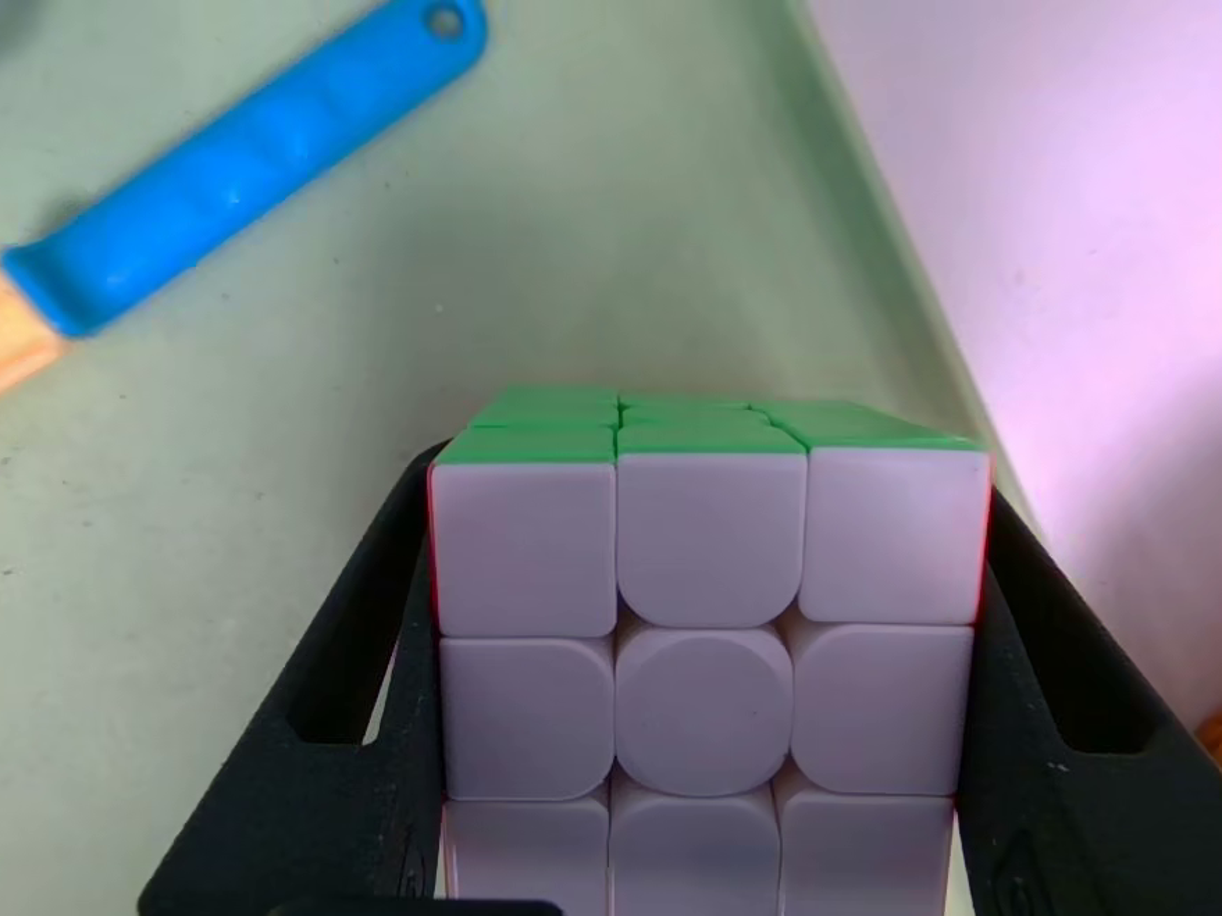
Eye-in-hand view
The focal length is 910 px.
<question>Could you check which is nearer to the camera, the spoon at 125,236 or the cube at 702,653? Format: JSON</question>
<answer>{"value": "cube"}</answer>
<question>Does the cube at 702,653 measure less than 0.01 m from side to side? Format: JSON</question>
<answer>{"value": false}</answer>
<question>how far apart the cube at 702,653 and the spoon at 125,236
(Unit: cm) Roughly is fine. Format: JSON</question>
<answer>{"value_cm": 10}</answer>
